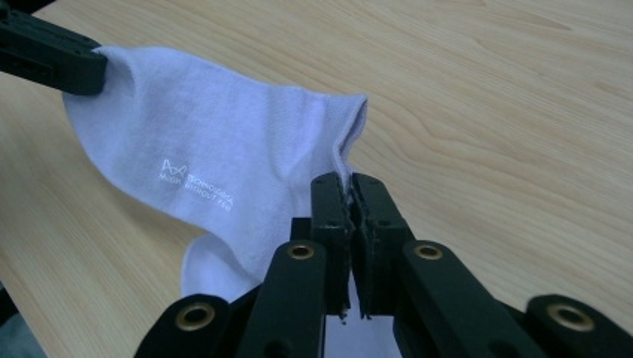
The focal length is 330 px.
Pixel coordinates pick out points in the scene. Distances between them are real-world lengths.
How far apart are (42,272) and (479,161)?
0.28 metres

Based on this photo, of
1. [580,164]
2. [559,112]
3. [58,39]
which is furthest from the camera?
[559,112]

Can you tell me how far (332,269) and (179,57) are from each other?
0.14m

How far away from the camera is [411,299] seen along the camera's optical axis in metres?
0.06

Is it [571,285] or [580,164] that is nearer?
[571,285]

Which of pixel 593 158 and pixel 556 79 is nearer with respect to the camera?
pixel 593 158

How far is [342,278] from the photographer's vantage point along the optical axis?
0.248 ft

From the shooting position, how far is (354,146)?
22.5 centimetres

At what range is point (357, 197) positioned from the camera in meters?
0.09

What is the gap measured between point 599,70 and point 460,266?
0.27m

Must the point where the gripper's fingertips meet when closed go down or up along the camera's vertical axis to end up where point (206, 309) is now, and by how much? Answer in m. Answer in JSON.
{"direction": "down", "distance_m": 0.017}

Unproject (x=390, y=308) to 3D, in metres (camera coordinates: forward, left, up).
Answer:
(0.076, -0.017, -0.030)

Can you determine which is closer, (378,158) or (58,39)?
(58,39)

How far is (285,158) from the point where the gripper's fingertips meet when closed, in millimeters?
30

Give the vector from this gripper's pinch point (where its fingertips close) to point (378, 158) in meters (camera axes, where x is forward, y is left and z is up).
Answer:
(0.106, -0.033, 0.020)

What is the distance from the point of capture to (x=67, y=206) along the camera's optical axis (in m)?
0.23

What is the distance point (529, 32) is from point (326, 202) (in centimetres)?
28.0

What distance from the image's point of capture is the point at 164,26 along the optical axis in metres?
0.33

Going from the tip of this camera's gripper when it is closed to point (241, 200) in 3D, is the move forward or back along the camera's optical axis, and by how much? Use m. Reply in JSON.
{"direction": "forward", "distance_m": 0.029}

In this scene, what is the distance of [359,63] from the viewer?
26.8 centimetres

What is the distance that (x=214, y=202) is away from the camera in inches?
6.02

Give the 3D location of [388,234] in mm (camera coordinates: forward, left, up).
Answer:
(74, -17, -13)

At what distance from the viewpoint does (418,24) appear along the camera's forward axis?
0.938 ft

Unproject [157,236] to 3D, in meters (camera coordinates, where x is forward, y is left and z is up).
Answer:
(0.206, 0.101, -0.037)

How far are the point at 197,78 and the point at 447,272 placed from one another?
148mm

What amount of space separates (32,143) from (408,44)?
0.32 meters

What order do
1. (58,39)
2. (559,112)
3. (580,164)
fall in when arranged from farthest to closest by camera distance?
(559,112) → (580,164) → (58,39)
